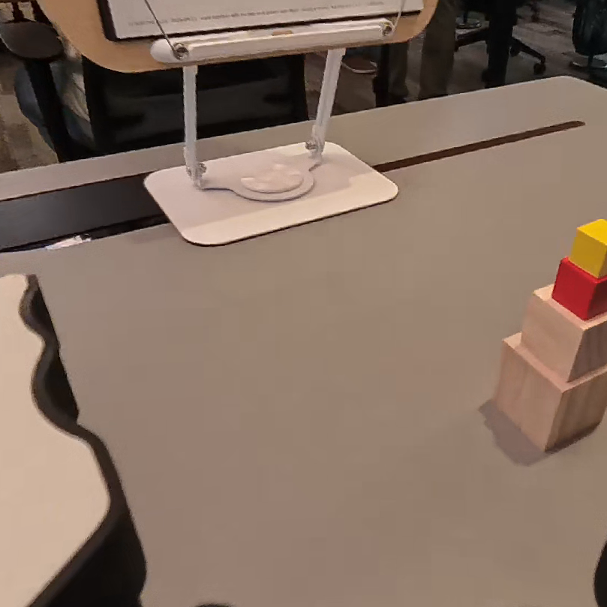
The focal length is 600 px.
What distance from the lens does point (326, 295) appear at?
0.48m

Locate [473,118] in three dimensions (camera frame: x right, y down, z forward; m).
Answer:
(0.236, -0.251, 0.792)

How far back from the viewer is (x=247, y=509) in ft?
1.08

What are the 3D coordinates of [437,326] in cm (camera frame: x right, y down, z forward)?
(10.4, 1.6, 44.4)

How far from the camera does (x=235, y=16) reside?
1.604 feet

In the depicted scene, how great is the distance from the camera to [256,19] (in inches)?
19.57

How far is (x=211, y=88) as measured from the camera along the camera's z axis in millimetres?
1341

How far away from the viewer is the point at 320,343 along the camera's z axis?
1.426 ft

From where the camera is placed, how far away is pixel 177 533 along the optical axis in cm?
32.0

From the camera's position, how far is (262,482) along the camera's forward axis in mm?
342

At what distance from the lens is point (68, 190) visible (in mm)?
631
